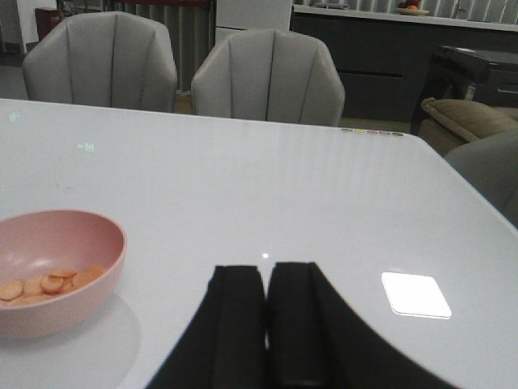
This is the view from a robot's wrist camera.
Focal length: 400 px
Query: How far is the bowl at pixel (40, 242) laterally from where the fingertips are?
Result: Left: 206 millimetres
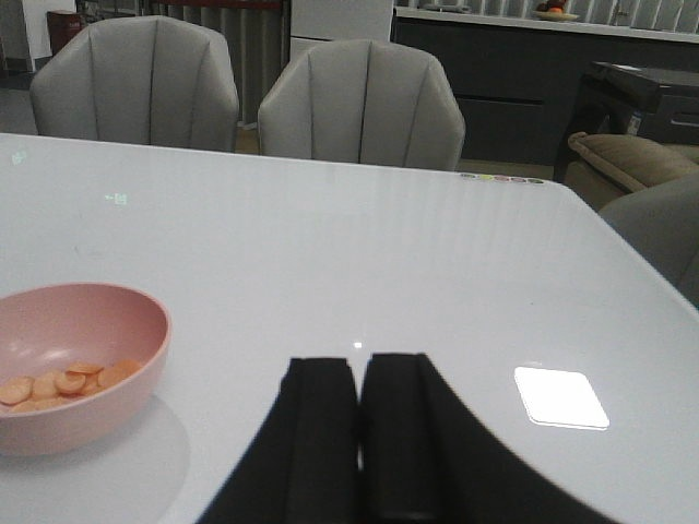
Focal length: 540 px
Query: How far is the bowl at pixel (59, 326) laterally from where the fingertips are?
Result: Left: 204 millimetres
